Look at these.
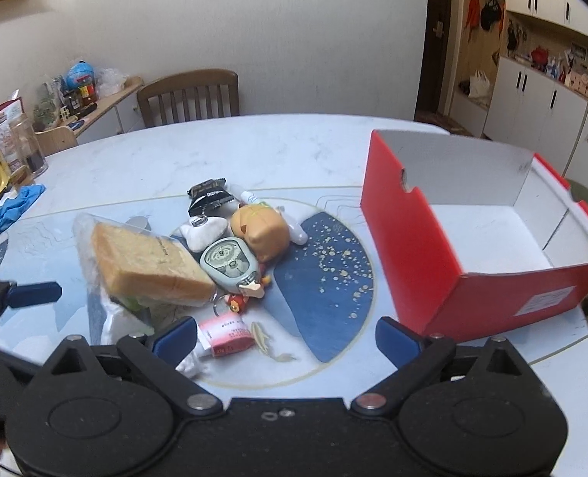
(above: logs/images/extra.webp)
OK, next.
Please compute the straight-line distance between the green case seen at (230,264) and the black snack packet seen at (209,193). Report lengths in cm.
11.8
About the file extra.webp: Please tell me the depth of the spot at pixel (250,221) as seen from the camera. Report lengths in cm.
27.7
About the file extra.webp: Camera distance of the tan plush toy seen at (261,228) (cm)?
26.6
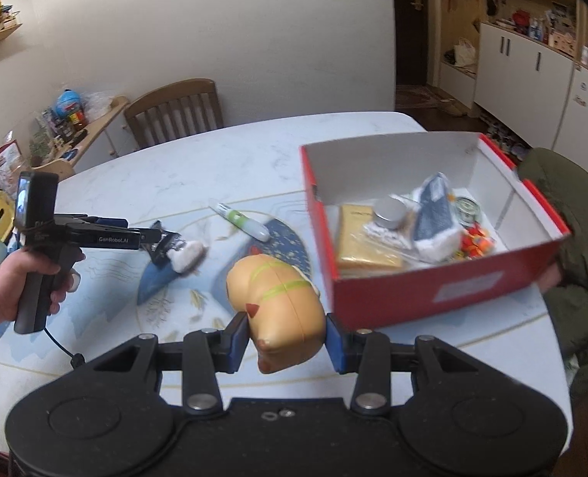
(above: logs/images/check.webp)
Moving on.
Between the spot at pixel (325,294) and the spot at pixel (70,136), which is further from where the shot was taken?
spot at pixel (70,136)
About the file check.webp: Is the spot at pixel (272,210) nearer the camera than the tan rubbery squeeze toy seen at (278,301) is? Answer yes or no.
no
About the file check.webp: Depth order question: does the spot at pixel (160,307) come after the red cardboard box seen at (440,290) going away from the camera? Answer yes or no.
yes
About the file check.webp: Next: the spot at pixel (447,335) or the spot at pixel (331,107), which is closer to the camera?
spot at pixel (447,335)
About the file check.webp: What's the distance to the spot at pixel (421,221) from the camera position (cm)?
33.5
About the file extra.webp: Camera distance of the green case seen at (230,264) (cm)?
25.6
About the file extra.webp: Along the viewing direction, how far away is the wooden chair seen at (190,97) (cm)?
108.3
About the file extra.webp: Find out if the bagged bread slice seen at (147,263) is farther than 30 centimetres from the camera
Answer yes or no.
no
